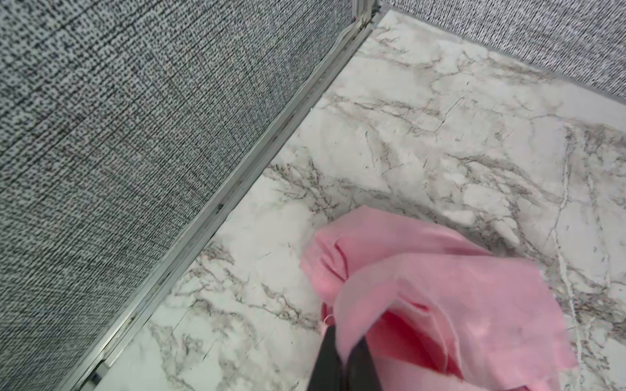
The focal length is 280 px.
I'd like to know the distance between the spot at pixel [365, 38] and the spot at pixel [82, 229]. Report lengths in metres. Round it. 0.44 m
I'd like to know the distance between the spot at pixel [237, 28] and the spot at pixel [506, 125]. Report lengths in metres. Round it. 0.37 m
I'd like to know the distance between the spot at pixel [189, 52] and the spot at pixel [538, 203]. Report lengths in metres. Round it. 0.43 m
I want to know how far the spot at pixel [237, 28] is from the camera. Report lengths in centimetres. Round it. 32 cm
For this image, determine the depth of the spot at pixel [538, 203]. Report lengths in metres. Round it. 0.32 m
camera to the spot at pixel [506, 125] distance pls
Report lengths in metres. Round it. 0.36 m
